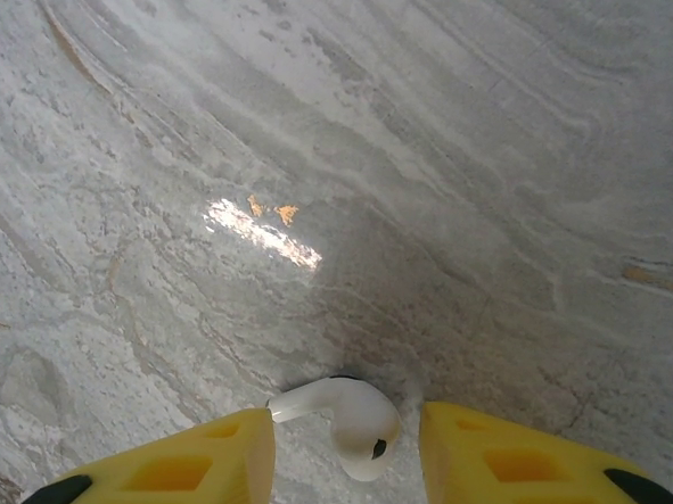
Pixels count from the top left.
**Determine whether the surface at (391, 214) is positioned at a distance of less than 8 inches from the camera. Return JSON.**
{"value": true}

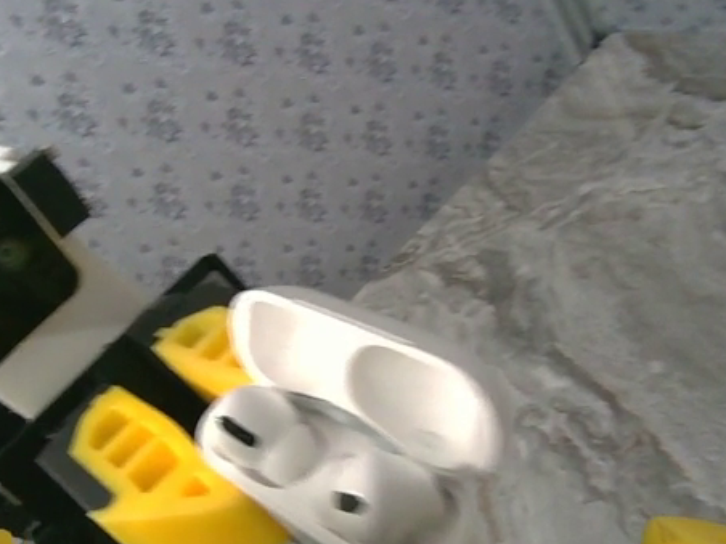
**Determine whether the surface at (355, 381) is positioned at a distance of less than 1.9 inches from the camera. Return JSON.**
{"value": false}

